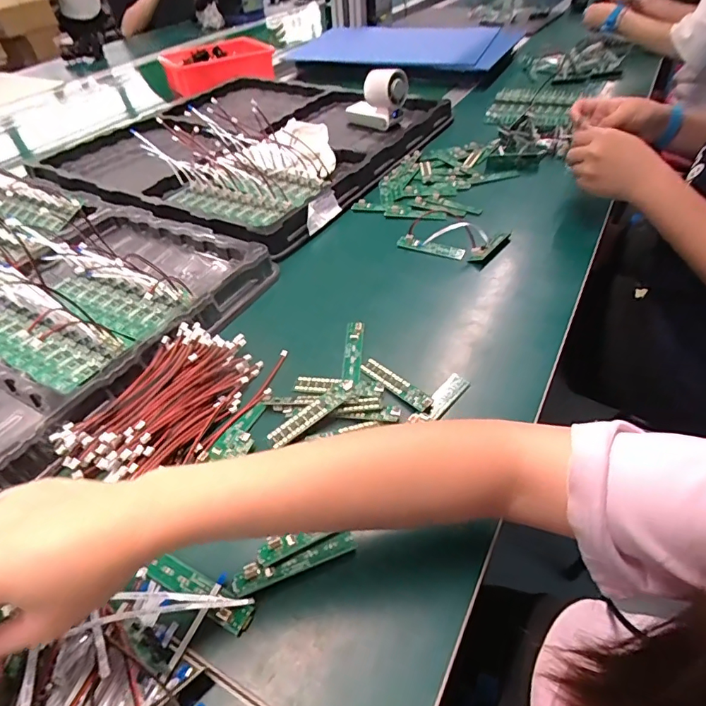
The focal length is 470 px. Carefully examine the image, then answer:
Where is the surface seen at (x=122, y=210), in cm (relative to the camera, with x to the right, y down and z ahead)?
(-30.4, -18.9, 62.3)

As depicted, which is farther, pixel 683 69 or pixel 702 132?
pixel 683 69

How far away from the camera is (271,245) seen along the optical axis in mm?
586

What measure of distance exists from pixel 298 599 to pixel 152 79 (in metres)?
2.006

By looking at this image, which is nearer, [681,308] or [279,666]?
[279,666]

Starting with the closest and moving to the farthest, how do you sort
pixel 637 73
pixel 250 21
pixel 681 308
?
pixel 681 308 < pixel 637 73 < pixel 250 21

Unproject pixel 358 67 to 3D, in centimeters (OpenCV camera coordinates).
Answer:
(1.2, -62.2, 102.8)

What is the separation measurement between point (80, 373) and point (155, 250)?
0.733 feet

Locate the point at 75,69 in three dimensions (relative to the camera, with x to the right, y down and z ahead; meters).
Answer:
(-0.811, -0.827, 1.377)

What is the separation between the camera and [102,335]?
46.3 centimetres

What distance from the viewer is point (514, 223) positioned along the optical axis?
639 millimetres

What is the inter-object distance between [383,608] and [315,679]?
0.181 ft

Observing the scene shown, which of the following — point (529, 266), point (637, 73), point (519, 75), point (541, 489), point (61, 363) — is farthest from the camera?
point (637, 73)

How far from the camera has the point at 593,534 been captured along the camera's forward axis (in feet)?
0.797

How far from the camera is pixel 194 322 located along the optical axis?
47.5 centimetres

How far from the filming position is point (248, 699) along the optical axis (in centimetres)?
27.2

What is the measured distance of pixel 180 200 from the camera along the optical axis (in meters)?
0.681

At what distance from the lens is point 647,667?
0.253m

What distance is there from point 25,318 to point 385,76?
2.126 ft

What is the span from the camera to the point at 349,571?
0.317 meters

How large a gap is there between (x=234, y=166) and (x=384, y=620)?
55.9 centimetres

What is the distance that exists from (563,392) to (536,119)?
49.6cm

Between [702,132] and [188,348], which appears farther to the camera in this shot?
[702,132]
